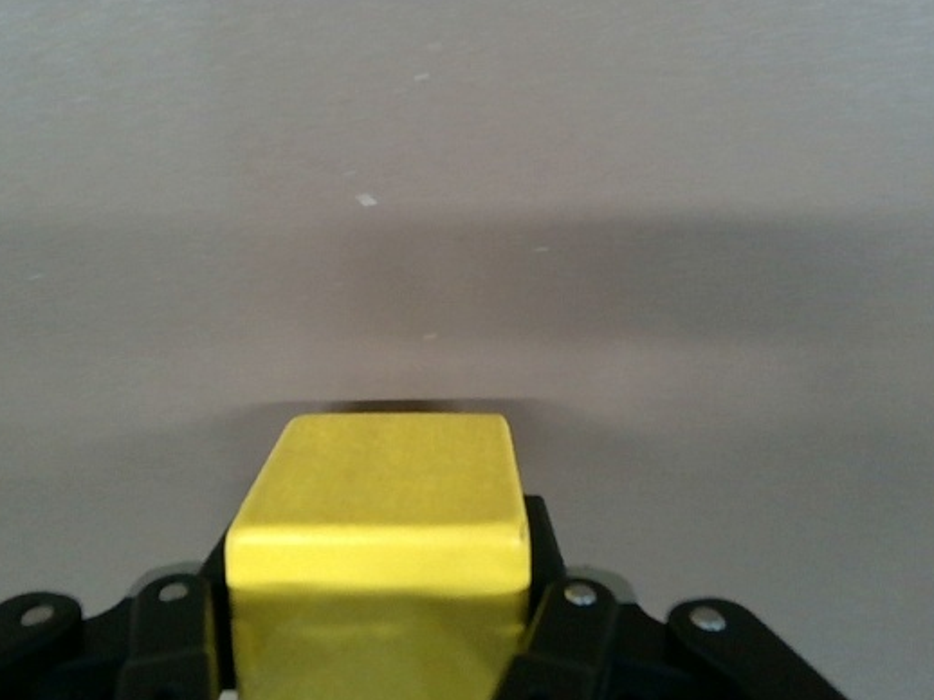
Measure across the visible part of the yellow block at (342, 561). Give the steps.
Actual span: about 5.0 cm
Endpoints: (226, 561), (529, 561)
Span in the image = 529 - 226 = 303 px
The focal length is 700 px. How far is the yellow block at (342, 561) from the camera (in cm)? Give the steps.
Depth = focal length * actual span / span in the image = 700 * 5.0 / 303 = 11.6 cm
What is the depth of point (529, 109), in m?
0.160
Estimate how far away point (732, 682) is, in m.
0.094
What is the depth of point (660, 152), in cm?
16.3
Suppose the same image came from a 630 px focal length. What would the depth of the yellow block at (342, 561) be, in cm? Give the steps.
Depth = focal length * actual span / span in the image = 630 * 5.0 / 303 = 10.4 cm
